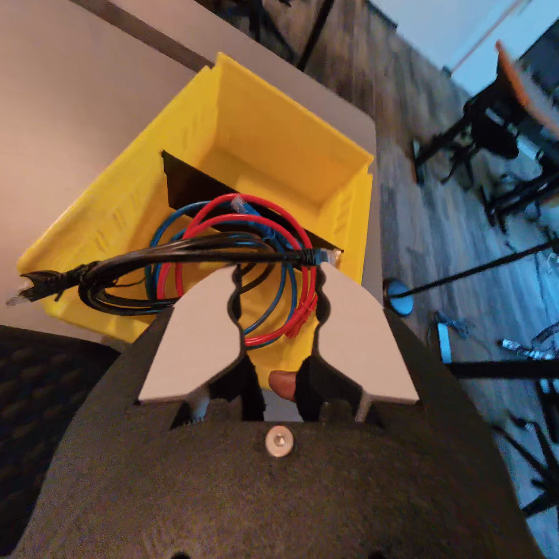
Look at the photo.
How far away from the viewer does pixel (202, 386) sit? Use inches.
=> Roughly 2.5 inches from the viewpoint.
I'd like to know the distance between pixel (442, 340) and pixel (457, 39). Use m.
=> I get 4.370 metres.
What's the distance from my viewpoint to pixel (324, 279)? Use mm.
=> I'd estimate 111 millimetres.
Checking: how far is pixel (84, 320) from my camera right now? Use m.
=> I'd say 0.163 metres.
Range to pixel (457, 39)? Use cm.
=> It's 324.6 centimetres away.
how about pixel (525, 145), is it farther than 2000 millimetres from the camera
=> Yes.
